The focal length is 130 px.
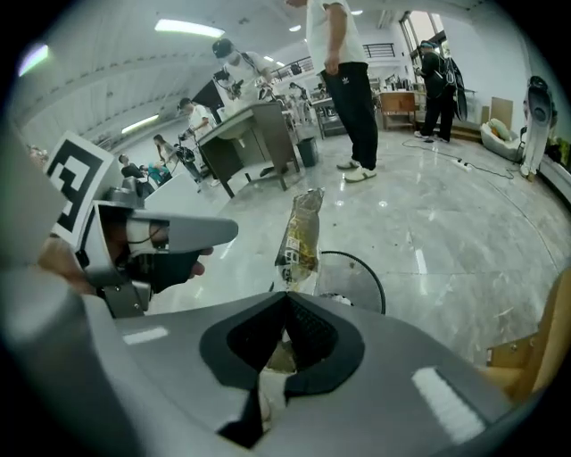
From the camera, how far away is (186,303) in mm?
634

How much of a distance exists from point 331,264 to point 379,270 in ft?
0.66

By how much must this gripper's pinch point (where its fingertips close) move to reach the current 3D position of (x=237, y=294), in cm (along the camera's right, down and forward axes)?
(-23.7, 27.3, 49.2)

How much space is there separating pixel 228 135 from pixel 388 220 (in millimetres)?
1414

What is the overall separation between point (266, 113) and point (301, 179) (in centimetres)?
66.4

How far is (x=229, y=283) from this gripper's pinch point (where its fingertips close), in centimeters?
67.8

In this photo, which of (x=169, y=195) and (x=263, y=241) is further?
(x=169, y=195)

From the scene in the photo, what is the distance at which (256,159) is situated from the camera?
1.52m

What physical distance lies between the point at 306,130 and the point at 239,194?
239.1cm

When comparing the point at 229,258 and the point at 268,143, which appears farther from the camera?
the point at 268,143

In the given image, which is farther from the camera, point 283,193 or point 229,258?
point 283,193

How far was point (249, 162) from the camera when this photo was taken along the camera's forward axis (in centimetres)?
159.9

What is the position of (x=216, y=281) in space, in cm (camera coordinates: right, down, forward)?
(-41.2, 31.2, 69.6)

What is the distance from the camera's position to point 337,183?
1.02 meters

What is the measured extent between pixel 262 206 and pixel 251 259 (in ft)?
1.77

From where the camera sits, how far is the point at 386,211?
659 millimetres

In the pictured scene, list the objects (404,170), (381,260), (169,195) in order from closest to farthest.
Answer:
(381,260) → (404,170) → (169,195)

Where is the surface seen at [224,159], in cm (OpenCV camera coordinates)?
(-74.2, -80.0, 139.8)

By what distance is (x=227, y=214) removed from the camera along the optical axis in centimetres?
126.0

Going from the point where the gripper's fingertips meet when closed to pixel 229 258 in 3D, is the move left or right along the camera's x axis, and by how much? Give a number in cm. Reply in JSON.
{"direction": "left", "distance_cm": 35.8}

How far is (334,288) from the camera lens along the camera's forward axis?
1.609 feet

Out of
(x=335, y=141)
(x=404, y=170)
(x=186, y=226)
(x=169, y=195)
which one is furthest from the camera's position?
(x=335, y=141)

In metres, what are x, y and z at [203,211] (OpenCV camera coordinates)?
(-1.100, -0.204, 1.598)

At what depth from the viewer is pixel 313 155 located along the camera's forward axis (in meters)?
1.37

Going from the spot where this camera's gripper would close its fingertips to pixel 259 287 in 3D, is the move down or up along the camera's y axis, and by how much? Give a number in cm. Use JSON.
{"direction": "down", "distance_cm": 22.9}

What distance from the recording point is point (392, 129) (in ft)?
6.24

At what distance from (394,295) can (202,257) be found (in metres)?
1.14
